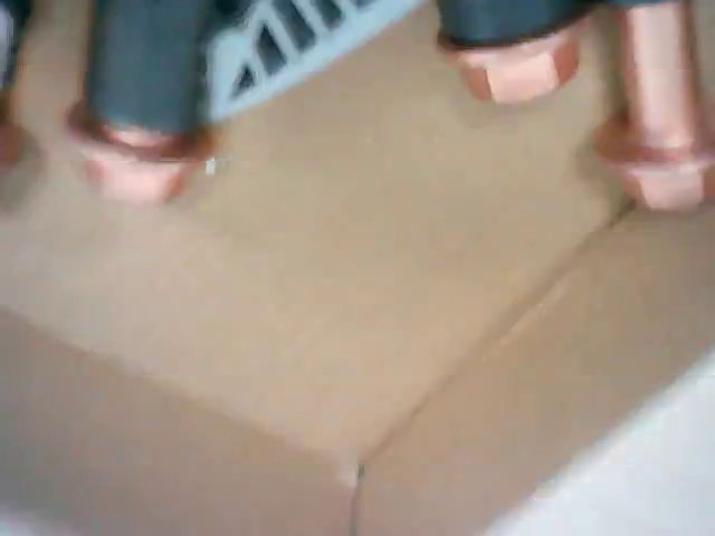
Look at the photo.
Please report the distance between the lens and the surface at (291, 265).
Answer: 0.120 metres from the camera.
